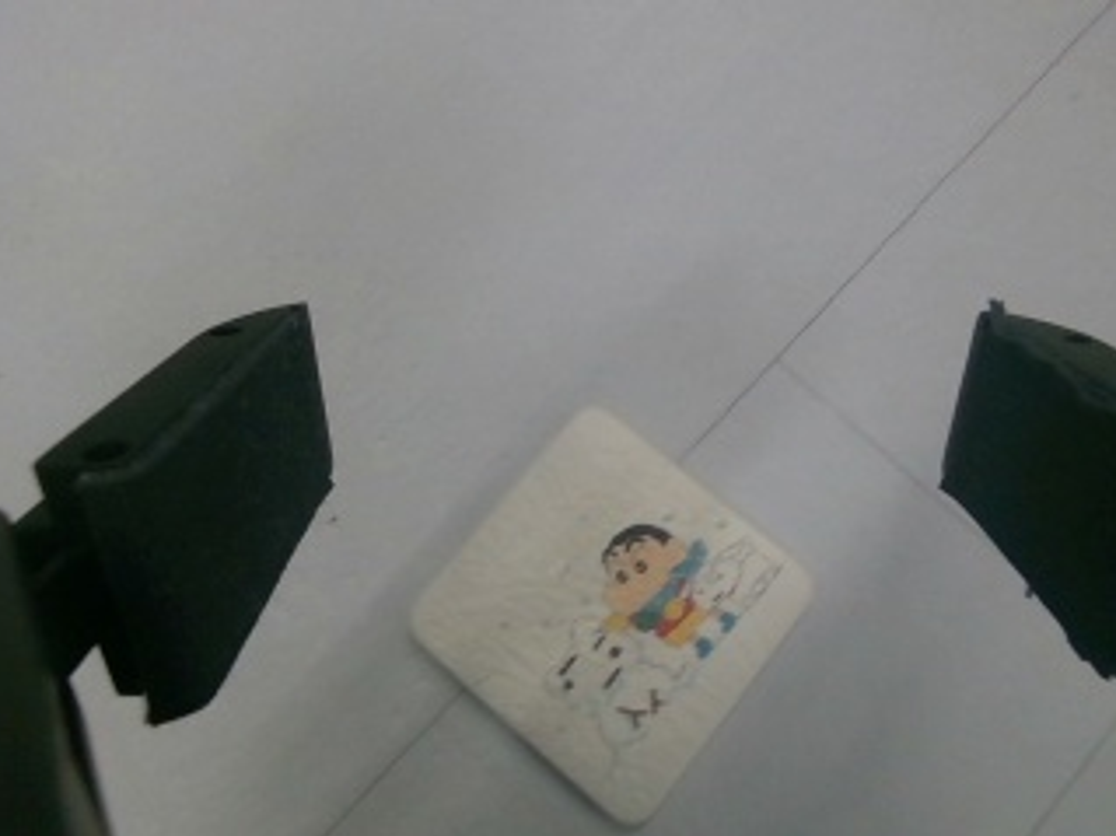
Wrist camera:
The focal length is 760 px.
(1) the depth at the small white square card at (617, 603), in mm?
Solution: About 142 mm.
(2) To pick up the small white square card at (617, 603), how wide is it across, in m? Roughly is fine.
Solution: About 0.06 m.
